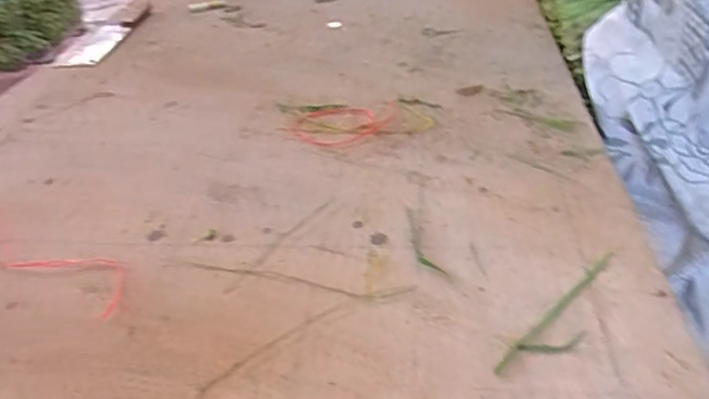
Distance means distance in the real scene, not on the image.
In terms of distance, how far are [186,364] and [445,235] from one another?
0.264m

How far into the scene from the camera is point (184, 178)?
0.652 m

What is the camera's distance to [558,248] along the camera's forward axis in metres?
0.496

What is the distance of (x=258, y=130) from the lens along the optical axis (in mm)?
743

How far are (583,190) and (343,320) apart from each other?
0.293 metres

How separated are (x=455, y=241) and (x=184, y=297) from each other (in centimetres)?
26.1

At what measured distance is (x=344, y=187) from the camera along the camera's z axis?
2.023ft

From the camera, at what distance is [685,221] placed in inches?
26.15

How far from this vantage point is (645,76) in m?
0.650

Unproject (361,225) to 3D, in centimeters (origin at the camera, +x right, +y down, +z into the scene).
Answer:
(0.7, 2.7, 55.3)

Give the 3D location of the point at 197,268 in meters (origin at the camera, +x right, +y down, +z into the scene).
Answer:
(-0.155, 0.068, 0.530)

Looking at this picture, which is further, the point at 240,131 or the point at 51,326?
the point at 240,131

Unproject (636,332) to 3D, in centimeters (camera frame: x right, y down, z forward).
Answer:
(22.1, 10.4, 42.2)

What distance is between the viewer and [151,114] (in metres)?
0.790

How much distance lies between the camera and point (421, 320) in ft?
1.482

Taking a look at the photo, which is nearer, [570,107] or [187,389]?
[187,389]

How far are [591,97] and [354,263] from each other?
0.423 metres

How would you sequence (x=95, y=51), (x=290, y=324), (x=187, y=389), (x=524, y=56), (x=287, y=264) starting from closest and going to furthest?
(x=187, y=389)
(x=290, y=324)
(x=287, y=264)
(x=524, y=56)
(x=95, y=51)

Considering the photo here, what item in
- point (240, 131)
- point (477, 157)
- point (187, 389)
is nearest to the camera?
point (187, 389)

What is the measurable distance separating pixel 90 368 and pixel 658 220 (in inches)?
26.04

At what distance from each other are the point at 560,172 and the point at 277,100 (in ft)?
1.407

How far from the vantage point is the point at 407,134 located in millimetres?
695
